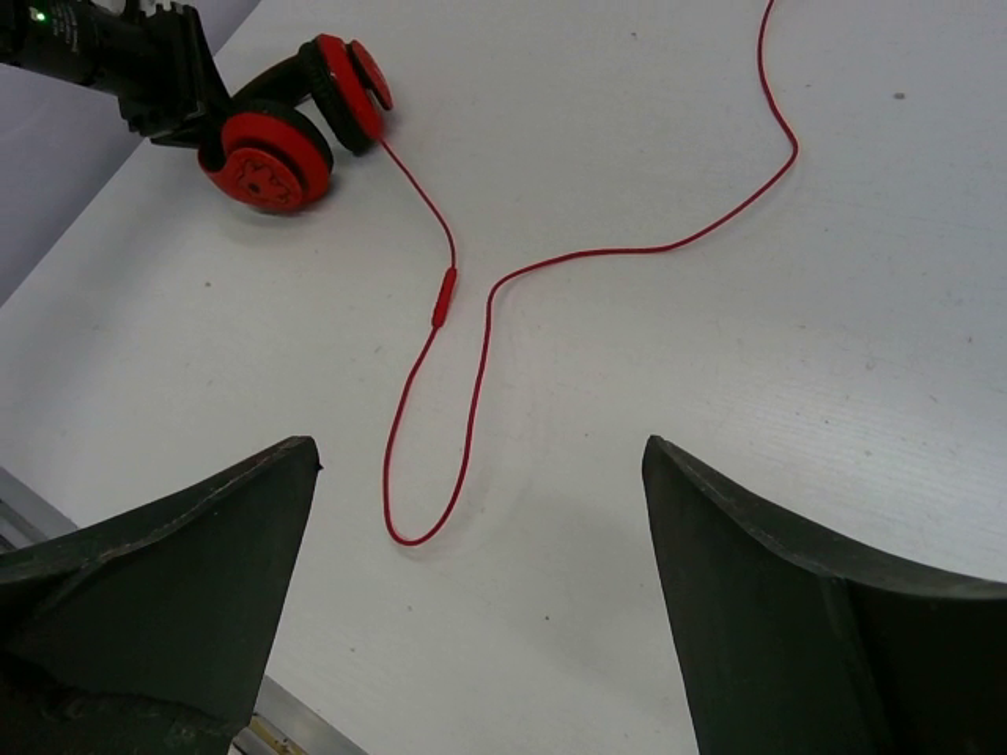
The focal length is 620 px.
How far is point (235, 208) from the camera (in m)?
0.562
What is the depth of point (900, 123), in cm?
37.7
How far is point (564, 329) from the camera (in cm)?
38.7
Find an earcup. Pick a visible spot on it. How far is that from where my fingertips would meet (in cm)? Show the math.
Where the fingertips would meet: at (477, 455), depth ≈ 14.9 cm
Earcup: at (271, 158), depth ≈ 47.1 cm
Ahead = object depth − fingertip depth = 47.1 − 14.9 = 32.2 cm
Right of the fingertips ≈ -17.3 cm
Down from the fingertips ≈ -19.3 cm
Total distance = √(ahead² + right² + down²) = √(32.2² + (-17.3)² + (-19.3)²) = 41.3 cm
